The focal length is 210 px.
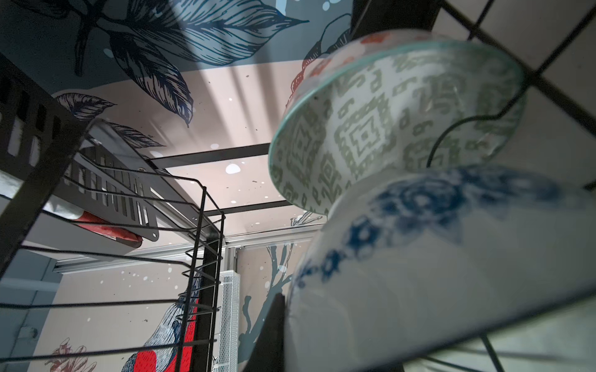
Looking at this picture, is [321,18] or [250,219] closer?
[321,18]

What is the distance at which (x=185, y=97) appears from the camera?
11.59 inches

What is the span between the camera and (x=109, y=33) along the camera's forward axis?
0.736ft

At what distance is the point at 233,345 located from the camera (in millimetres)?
554

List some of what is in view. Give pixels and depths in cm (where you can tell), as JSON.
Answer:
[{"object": "blue-white bowl", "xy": [435, 257]}, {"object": "grey-green bowl", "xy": [386, 122], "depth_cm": 14.5}]

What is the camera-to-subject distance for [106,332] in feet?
2.07

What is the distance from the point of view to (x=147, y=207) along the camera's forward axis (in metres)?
0.30

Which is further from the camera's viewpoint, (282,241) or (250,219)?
(282,241)

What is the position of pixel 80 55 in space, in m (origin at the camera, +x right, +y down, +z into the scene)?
(-0.247, -0.138, 0.239)

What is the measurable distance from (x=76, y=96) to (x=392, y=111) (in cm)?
39.0

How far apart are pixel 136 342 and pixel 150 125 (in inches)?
25.46

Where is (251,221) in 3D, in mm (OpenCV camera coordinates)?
(-141, 112, 651)

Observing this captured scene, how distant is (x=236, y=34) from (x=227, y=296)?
605 mm

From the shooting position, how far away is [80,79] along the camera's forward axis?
0.857 ft

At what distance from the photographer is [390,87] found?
0.13m

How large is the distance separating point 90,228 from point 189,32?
0.736 feet

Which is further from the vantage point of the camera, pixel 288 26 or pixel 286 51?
pixel 286 51

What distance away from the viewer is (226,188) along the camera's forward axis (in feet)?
1.63
